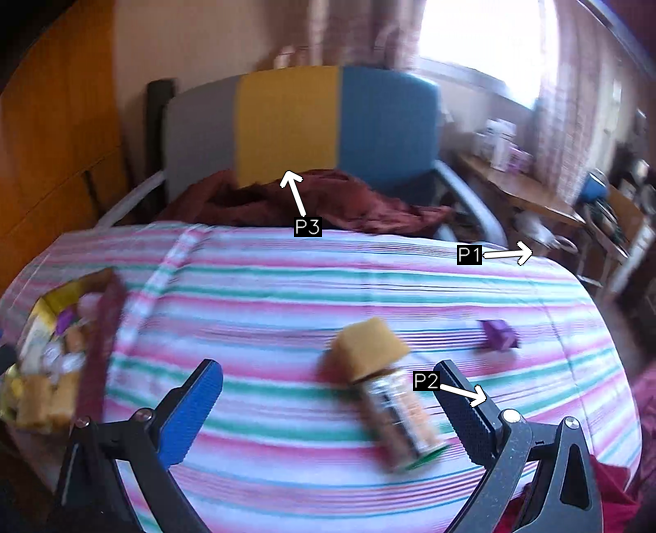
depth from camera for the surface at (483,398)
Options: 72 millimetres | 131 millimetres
72 millimetres
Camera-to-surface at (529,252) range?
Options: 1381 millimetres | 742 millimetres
742 millimetres
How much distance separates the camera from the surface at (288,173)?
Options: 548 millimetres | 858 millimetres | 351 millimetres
858 millimetres
